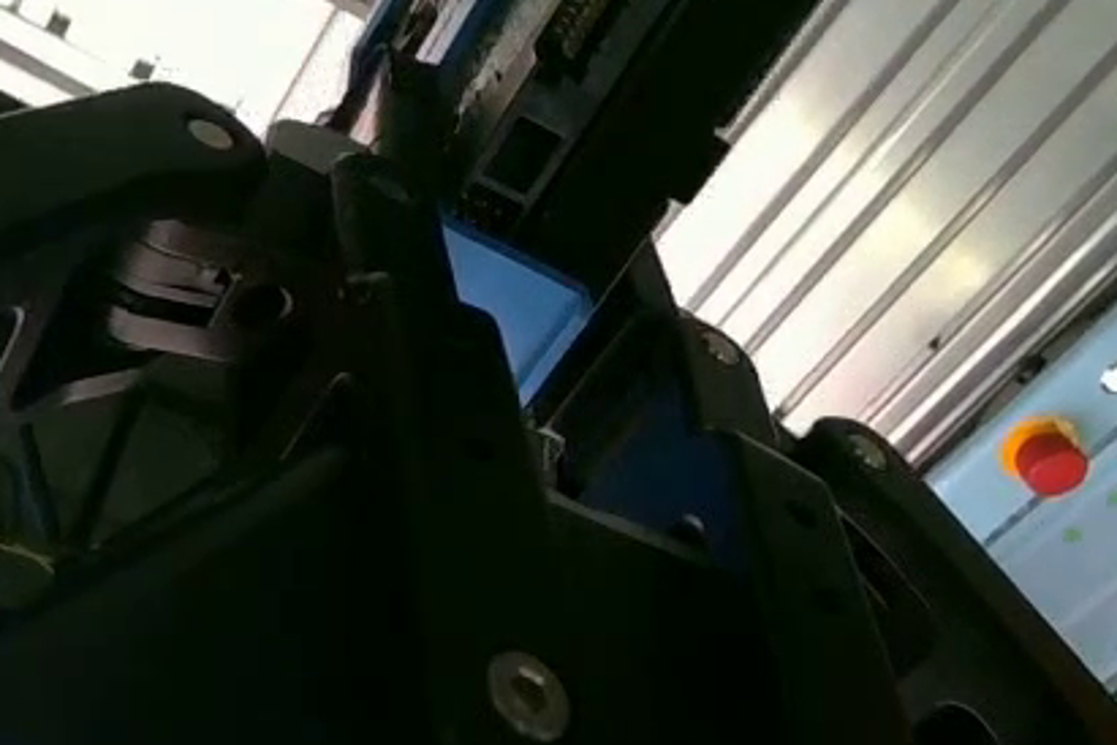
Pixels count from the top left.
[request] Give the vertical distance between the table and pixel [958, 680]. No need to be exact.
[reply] 15 inches
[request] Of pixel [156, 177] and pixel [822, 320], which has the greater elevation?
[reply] Pixel [156, 177]
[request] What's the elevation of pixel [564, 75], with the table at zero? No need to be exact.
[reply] 13 inches
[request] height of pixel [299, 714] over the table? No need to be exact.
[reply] 16 inches
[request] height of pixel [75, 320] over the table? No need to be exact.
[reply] 14 inches
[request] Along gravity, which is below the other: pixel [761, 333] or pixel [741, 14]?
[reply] Pixel [761, 333]
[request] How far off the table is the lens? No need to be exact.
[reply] 18 inches
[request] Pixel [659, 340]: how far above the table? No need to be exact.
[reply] 14 inches
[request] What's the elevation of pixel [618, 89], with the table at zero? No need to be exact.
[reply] 13 inches
